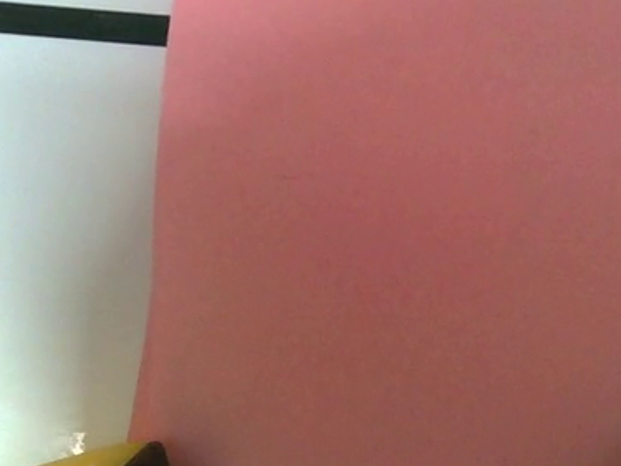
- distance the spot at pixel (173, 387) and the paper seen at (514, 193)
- roughly 0.055 m
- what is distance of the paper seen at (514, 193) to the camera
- roughly 0.084 m
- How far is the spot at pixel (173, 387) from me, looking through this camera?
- roughly 0.096 m
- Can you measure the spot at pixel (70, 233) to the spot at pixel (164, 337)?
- roughly 0.019 m
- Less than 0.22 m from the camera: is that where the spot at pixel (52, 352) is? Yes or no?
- yes
